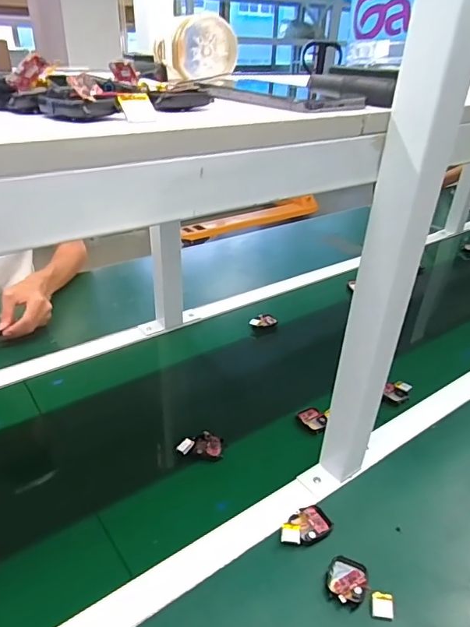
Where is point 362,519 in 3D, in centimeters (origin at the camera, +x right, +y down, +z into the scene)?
(14.3, 23.3, 49.6)

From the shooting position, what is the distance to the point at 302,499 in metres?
0.523

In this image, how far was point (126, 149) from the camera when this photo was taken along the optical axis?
263 mm

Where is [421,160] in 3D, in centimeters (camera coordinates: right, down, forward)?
(14.6, -11.8, 36.6)

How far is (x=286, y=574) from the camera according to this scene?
443 mm

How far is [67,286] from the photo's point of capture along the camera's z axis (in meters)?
0.989

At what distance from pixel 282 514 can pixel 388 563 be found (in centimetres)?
11.9

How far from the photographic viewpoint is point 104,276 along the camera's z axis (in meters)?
1.007

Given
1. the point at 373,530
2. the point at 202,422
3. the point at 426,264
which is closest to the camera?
the point at 373,530

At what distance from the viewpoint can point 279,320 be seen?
0.860m

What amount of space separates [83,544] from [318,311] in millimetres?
531

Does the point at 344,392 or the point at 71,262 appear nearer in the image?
the point at 344,392

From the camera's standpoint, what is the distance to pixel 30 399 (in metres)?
0.668

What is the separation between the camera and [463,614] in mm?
421

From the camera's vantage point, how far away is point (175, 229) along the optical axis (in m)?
0.760

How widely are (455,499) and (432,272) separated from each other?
937 mm

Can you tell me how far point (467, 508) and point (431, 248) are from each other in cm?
93.4

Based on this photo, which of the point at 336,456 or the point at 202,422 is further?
the point at 202,422

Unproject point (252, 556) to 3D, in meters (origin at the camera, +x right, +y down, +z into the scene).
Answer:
(0.019, 0.256, 0.459)

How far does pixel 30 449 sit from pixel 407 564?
0.842 metres

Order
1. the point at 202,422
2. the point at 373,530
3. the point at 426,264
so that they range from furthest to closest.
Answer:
the point at 426,264 > the point at 202,422 > the point at 373,530

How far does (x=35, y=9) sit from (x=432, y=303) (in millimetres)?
2341

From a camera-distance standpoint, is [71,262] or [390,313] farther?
[71,262]
